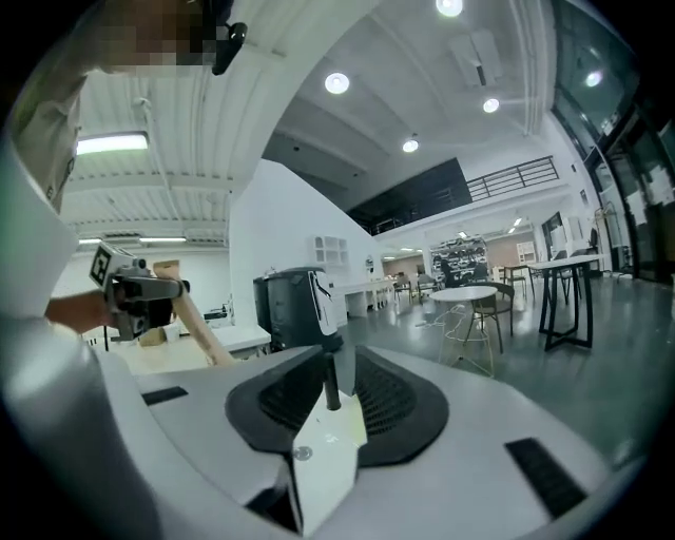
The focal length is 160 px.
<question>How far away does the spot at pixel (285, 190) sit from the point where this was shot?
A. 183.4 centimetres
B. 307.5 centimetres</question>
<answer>B.</answer>
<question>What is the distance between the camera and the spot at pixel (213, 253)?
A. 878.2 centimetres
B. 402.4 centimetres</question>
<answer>B.</answer>
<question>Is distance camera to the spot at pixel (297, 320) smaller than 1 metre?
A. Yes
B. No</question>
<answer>B.</answer>
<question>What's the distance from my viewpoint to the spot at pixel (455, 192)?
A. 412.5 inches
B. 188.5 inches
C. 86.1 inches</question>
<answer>B.</answer>
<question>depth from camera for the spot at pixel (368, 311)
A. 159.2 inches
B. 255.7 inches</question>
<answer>A.</answer>
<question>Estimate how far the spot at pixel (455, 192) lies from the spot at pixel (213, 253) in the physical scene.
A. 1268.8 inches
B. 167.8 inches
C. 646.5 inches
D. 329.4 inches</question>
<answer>D.</answer>
